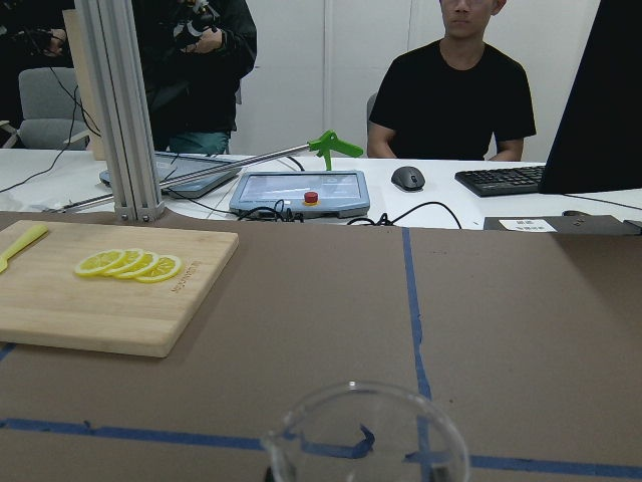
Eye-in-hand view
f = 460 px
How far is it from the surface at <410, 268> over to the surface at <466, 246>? 4.1 in
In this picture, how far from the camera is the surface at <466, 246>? 25.0 in
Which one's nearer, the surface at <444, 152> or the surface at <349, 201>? the surface at <349, 201>
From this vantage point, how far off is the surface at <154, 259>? 21.7 in
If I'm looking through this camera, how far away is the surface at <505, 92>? 58.4 in
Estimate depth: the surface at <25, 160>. 52.9 in
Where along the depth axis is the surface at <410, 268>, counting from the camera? 23.0 in
